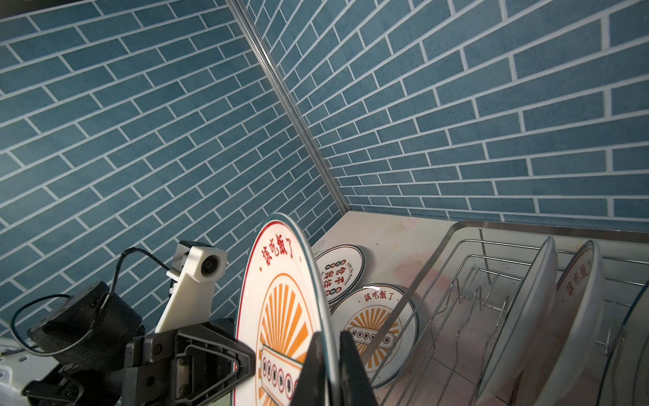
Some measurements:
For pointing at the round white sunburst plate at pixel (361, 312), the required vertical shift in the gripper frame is down.
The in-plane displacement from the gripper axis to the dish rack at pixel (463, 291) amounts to 25 cm right and 22 cm down.
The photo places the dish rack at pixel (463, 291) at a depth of 42 cm.
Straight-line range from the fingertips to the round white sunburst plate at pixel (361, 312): 43 cm.
